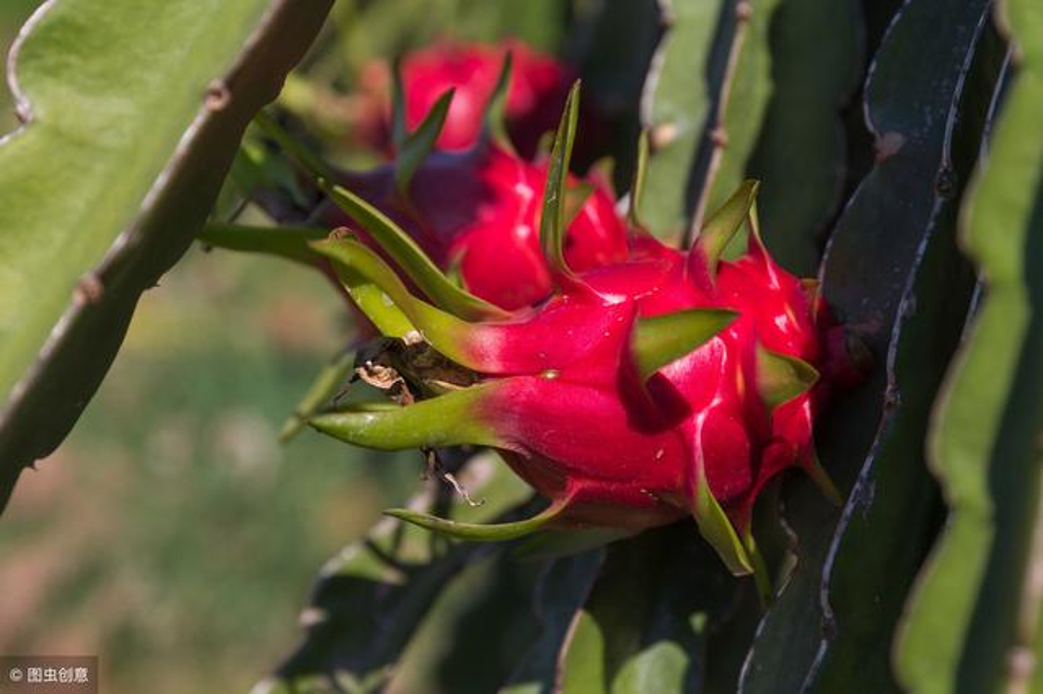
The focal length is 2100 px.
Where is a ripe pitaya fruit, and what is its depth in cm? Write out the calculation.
Pixel: (605, 375)
Edge pixels: (360, 307), (820, 404)
Apparent size = √((820 − 360)² + (404 − 307)²) = 470 px
Real size ≈ 13.0 cm
Distance from the camera = focal length × real size / apparent size = 2100 × 13.0 / 470 = 58.1 cm
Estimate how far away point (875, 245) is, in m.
0.629
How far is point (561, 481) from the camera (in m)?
0.589
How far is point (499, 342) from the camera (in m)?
0.582
